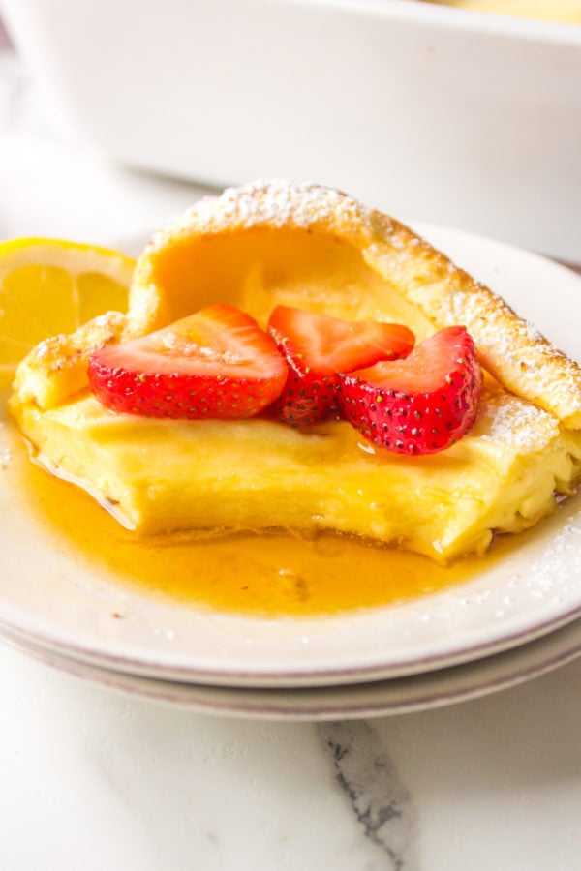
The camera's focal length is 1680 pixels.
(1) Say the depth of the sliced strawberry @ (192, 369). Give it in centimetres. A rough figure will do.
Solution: 33
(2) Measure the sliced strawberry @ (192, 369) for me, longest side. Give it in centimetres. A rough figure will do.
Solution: 4
